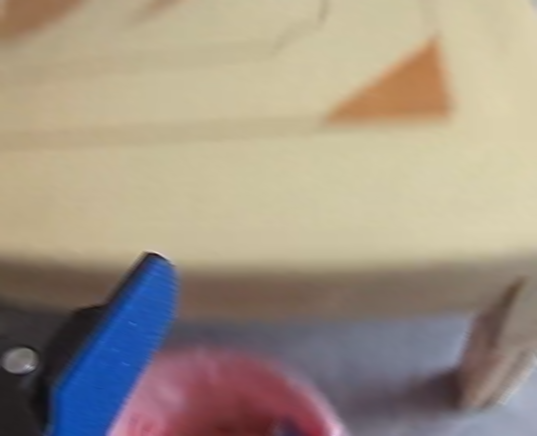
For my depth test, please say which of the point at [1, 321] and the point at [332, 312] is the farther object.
point at [1, 321]

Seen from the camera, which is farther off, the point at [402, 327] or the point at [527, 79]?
point at [402, 327]

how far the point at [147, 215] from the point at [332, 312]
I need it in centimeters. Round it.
14

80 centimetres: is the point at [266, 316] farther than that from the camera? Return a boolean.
false

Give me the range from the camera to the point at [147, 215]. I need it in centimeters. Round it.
33

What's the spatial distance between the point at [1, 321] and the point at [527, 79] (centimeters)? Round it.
96

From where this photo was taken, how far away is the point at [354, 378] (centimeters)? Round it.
69

